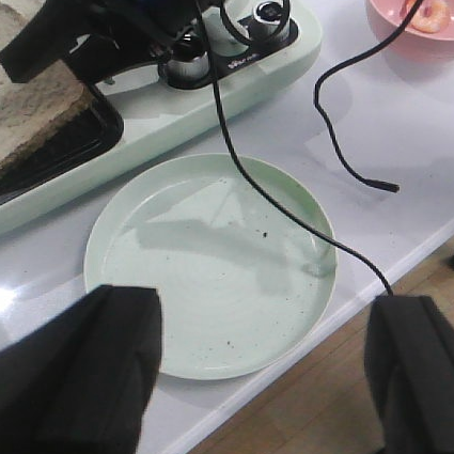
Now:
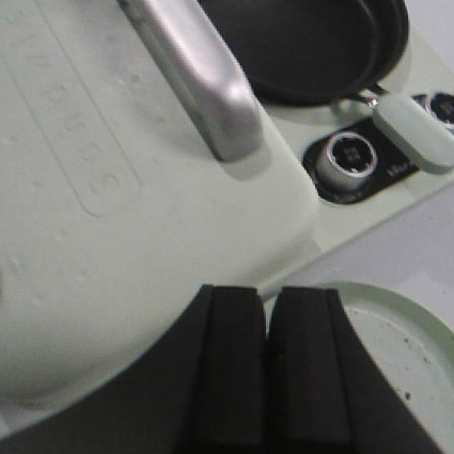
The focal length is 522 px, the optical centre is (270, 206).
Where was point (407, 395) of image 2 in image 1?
[265, 234]
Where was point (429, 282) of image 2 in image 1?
[292, 158]
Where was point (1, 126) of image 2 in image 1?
out of view
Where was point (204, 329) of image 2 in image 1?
on the gripper
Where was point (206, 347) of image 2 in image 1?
on the gripper
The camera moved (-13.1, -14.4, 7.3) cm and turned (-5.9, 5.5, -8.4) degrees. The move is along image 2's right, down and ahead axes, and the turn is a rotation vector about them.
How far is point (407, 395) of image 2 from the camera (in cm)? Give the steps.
Same point in image 1: (265, 234)
Lens distortion: small
With the camera's turn undone = (265, 234) rotated by (5.9, -5.5, 8.4) degrees = (215, 176)
Parallax in y = 176 - 395 = -219 px
Pixels from centre = 176 - 206 = -30 px
Depth = (focal length * move down - pixels from centre * move ahead) / parallax = (522 * (-14.4) - (-30) * 7.3) / (-219) = (-7516.8 - (-219)) / (-219) = -7297.8 / (-219) = 33.3 cm
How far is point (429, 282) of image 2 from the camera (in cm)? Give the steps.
Same point in image 1: (292, 158)
Lens distortion: small
With the camera's turn undone = (292, 158) rotated by (5.9, -5.5, 8.4) degrees = (253, 103)
Parallax in y = 103 - 282 = -179 px
Pixels from centre = 103 - 206 = -103 px
Depth = (focal length * move down - pixels from centre * move ahead) / parallax = (522 * (-14.4) - (-103) * 7.3) / (-179) = (-7516.8 - (-751.9)) / (-179) = -6764.9 / (-179) = 37.8 cm
